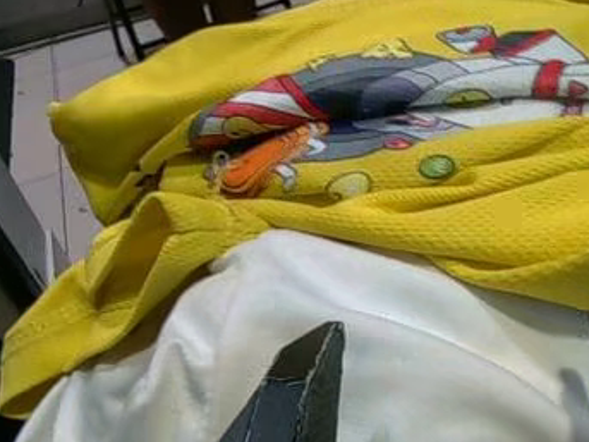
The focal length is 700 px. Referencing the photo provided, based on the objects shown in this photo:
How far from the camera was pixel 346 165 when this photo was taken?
0.18 metres

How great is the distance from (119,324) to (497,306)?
109 mm

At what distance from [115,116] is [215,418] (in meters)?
0.16

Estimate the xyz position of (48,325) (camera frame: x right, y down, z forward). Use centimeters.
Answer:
(-7.5, 3.3, 22.8)

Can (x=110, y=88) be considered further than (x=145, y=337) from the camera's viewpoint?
Yes

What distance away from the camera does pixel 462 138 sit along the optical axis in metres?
0.17

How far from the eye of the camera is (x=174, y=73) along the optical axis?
26.8 cm

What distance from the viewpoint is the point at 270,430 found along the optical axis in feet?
0.27

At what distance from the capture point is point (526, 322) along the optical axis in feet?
0.43

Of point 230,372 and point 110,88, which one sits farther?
point 110,88

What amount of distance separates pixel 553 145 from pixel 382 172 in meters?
0.04

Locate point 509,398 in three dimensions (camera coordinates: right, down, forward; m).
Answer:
(0.036, 0.029, 0.112)

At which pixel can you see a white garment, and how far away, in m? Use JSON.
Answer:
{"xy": [454, 408], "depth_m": 0.115}

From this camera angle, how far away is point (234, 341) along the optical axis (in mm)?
137

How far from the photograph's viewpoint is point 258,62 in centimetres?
24.8

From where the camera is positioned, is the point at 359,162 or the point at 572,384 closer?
the point at 572,384

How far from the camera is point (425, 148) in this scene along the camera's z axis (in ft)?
0.56

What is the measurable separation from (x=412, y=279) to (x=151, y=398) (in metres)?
0.06
